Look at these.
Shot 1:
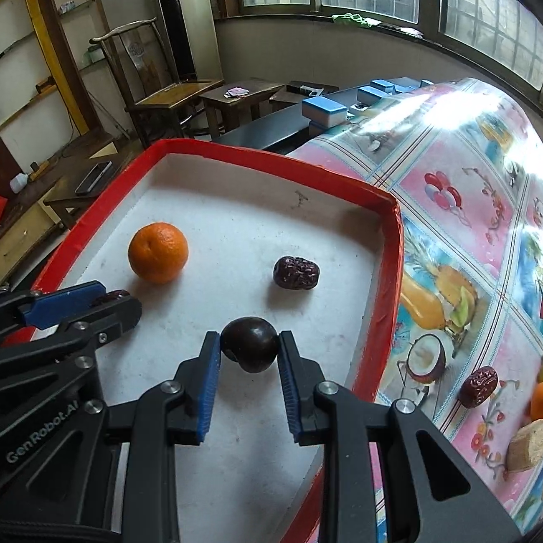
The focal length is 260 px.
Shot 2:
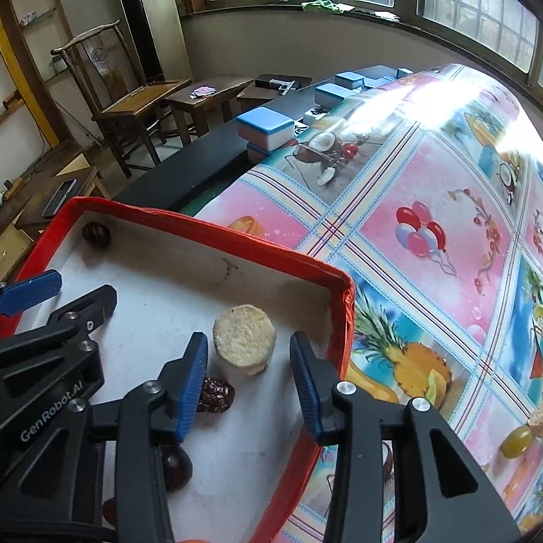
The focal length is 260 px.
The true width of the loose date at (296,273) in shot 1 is 1.8 centimetres.
